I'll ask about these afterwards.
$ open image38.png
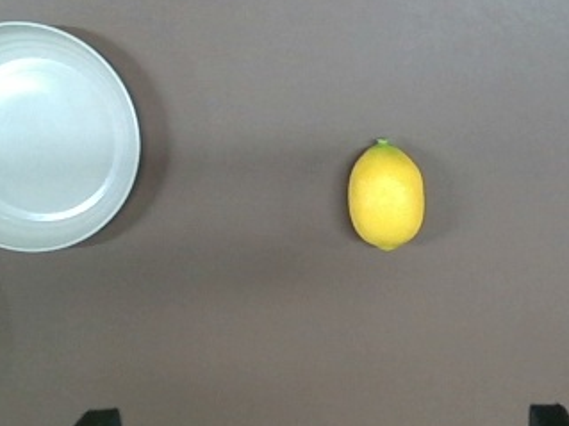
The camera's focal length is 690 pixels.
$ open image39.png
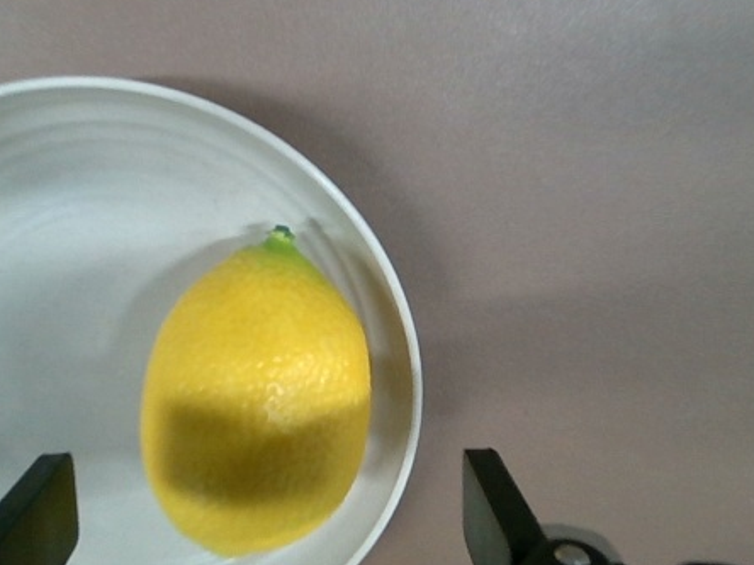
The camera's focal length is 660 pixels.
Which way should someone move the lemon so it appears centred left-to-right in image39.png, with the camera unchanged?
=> right
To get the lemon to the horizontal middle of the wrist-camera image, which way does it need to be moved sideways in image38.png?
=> left
